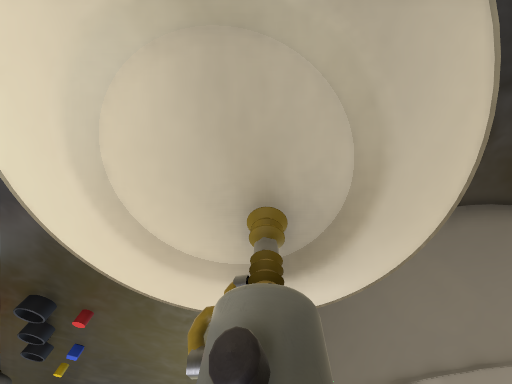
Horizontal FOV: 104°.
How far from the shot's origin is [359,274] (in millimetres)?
123

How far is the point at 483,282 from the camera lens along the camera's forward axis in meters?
0.187

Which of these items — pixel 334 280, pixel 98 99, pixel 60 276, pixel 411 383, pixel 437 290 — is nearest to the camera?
pixel 98 99

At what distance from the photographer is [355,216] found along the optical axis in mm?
109

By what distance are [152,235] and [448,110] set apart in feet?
0.533

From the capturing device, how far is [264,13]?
0.225 ft

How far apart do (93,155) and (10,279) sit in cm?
58.2

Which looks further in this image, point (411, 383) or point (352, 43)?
point (411, 383)

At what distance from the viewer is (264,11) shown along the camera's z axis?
0.068 meters

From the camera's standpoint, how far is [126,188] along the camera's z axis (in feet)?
0.378

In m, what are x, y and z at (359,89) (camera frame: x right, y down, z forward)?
(0.040, -0.040, 0.077)

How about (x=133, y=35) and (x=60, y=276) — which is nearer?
(x=133, y=35)

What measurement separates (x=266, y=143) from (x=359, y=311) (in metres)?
0.248

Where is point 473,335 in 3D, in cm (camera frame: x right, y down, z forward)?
(17.9, 11.8, 16.4)

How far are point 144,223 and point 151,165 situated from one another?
0.043 m

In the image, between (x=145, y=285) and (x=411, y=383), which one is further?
(x=411, y=383)

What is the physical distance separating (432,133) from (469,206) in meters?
0.291

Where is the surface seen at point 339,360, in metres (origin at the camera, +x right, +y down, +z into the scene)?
(0.096, 0.194, 0.231)

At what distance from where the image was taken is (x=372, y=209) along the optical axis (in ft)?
0.334

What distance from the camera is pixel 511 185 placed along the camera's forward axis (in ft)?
0.829

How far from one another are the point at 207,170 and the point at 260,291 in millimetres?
66

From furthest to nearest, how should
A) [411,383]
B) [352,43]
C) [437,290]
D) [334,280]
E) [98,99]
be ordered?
[437,290]
[411,383]
[334,280]
[98,99]
[352,43]

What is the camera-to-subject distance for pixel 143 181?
112 millimetres
